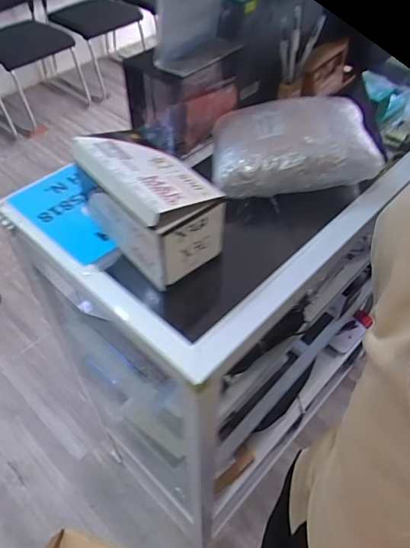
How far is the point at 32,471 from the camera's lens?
1384mm

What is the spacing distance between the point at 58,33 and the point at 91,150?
2386 millimetres

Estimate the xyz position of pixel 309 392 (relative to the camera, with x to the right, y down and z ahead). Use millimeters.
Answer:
(290, 327, 1204)

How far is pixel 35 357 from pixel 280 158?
4.532 feet

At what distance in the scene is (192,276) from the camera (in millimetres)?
534

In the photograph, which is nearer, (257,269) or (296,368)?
(257,269)

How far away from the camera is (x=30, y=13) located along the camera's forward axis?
2.28 m

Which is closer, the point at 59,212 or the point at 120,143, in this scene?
the point at 120,143

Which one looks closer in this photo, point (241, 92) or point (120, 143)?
point (120, 143)

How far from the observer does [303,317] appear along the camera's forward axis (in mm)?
749

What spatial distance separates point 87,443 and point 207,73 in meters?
1.22

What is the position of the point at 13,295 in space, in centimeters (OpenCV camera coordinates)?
(-81.3, 9.2, 184.9)

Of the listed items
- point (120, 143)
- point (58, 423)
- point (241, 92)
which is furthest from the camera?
point (58, 423)

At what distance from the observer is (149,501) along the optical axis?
1.30 metres

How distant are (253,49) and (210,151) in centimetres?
15.8

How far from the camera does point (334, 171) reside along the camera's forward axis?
576mm

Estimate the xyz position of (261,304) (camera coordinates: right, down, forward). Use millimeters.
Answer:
(64, 34, 496)

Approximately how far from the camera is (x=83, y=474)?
1.36 m

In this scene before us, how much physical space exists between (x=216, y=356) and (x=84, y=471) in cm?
112.1

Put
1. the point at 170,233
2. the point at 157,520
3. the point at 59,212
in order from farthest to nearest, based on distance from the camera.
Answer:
the point at 157,520 → the point at 59,212 → the point at 170,233

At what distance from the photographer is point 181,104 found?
0.62 m

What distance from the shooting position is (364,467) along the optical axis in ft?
1.00

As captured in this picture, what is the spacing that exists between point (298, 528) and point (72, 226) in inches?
19.67
